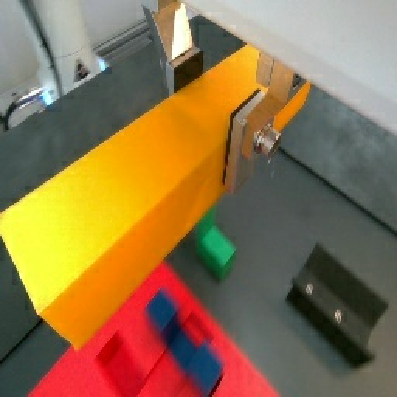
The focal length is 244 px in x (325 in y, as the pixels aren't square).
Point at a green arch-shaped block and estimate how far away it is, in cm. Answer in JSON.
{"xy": [216, 248], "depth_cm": 40.0}
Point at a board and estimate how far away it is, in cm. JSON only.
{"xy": [134, 334], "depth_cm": 32.7}
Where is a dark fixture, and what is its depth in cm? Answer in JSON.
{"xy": [337, 304], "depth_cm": 39.5}
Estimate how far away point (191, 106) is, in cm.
14.2
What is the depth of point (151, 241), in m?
0.12
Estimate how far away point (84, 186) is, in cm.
10.9
